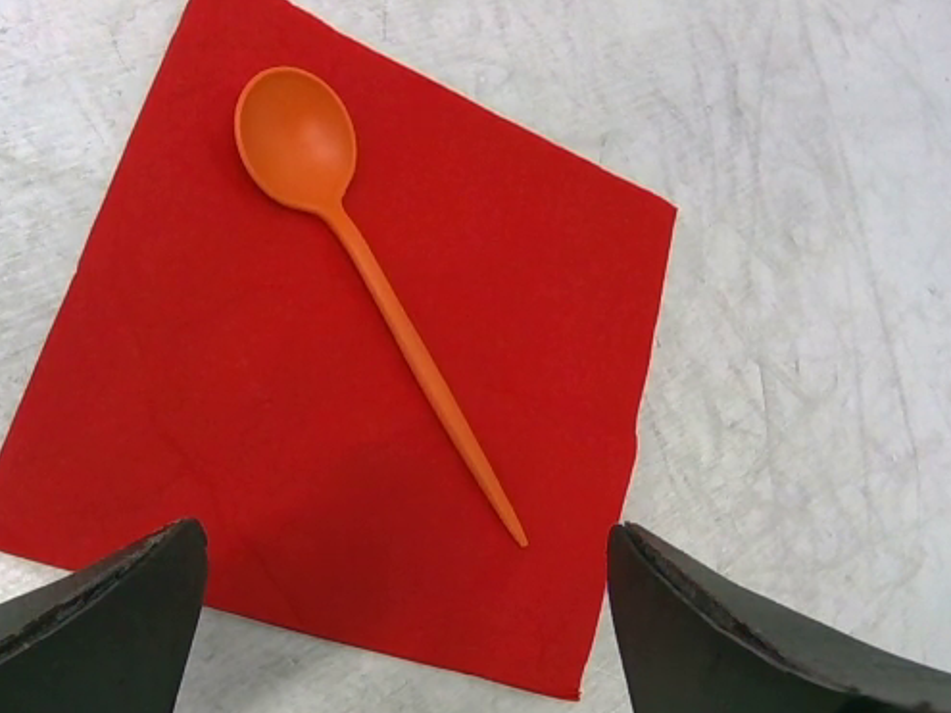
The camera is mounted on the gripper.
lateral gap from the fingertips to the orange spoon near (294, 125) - Left: 43 millimetres.
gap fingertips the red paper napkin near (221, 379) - 112 millimetres.
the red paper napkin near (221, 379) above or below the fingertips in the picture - Above.
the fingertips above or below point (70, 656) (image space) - Above.
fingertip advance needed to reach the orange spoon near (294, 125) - 155 millimetres.
